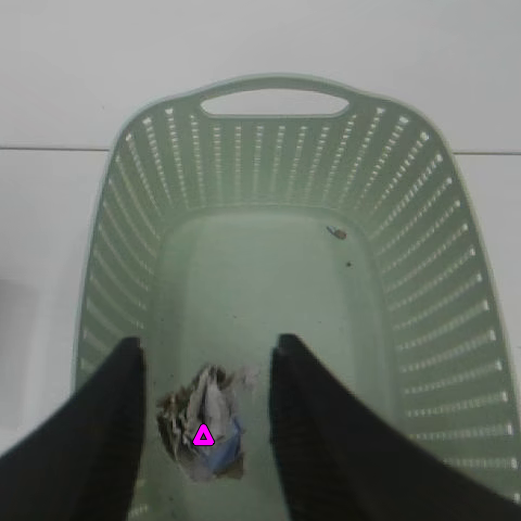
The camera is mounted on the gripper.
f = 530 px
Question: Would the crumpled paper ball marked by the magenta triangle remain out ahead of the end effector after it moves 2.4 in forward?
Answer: yes

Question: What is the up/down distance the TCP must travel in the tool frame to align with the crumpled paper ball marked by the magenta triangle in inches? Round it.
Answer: down 5 in

